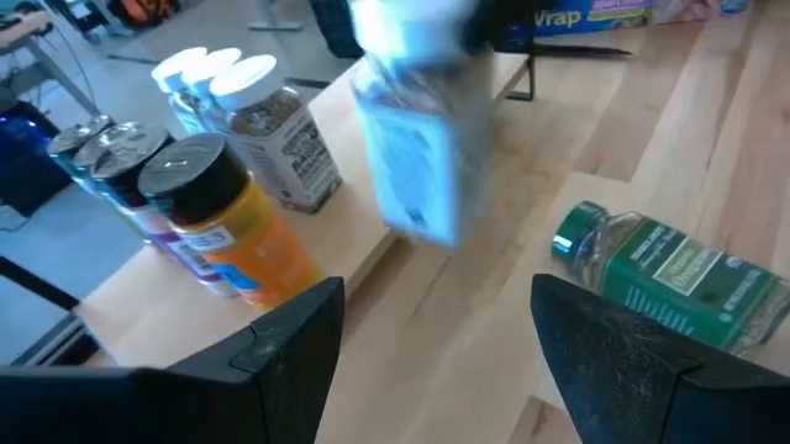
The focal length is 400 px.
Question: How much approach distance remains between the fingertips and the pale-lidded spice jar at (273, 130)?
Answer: 6.3 inches

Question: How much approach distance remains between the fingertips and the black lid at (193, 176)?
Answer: 2.8 inches

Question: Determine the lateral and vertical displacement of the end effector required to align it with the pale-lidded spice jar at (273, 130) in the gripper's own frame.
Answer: left: 3.5 inches / up: 1.0 inches

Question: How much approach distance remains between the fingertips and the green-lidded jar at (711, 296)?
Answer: 2.7 inches

